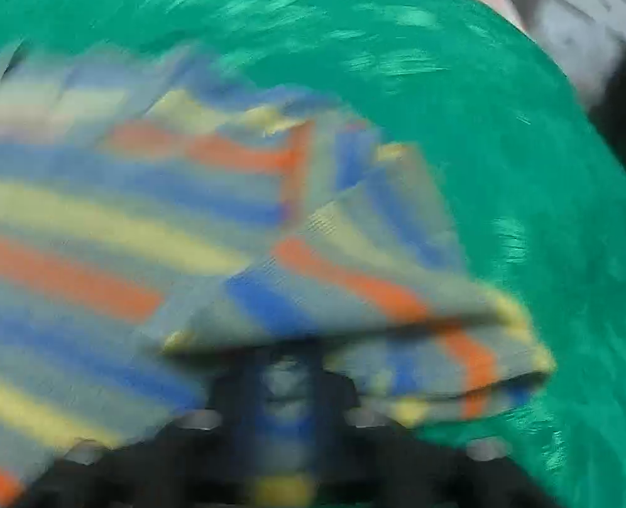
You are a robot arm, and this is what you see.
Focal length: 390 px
- What depth would a depth sensor at the camera report for point (382, 33)?
- 12.5in
- Checking: how far is point (137, 251) from my camera right now?
- 5.3in
- what is distance of point (107, 44) to the camera
- 9.1in
- For this image, determine the depth of point (543, 138).
- 9.8in
- Any idea how far point (475, 262) is from point (137, 251)?
- 5.6in
- Find the depth of point (475, 262).
- 6.6in
- What's the depth of point (498, 124) in this frame?
- 9.8in
- How far would I have to move to get from point (238, 425) to point (498, 124) in a straight line?
- 10.2in
